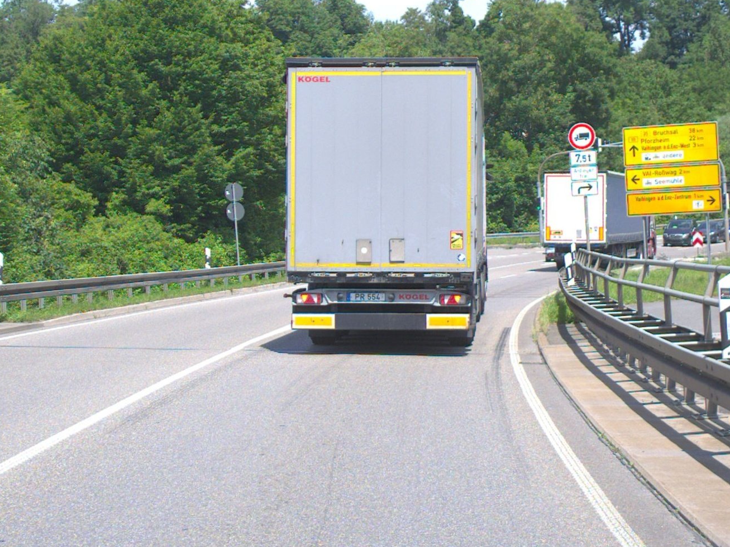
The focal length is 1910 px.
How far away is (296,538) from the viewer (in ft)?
32.7

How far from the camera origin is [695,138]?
2404 inches

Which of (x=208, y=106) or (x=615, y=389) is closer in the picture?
(x=615, y=389)

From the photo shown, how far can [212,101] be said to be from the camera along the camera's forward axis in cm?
6945

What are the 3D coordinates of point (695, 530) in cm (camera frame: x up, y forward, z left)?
(-136, 1025, -176)

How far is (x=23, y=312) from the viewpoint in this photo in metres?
33.3

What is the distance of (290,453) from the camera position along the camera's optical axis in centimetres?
1369

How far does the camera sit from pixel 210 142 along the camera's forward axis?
64.1 meters

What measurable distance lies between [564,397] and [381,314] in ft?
23.0

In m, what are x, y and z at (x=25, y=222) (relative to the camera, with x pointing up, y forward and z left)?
(1.11, 41.81, 7.44)

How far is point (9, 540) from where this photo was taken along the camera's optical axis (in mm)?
9736

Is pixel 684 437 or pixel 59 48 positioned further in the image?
pixel 59 48

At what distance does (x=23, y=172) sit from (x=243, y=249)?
74.9 feet

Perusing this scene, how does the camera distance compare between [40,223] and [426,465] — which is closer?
[426,465]

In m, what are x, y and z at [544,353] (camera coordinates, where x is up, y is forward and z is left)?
(-1.09, 26.51, -2.48)

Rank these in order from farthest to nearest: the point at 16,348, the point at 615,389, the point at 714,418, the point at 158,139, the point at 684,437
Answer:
the point at 158,139 > the point at 16,348 > the point at 615,389 > the point at 714,418 > the point at 684,437

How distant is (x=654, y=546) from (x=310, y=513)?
2.09 meters

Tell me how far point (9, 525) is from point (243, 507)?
1398 mm

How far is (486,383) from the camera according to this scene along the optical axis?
67.6 ft

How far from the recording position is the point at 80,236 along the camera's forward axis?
47.1 meters

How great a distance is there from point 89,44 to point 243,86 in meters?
5.59

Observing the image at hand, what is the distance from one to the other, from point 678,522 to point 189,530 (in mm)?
2683

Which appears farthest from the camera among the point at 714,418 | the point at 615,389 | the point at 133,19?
the point at 133,19
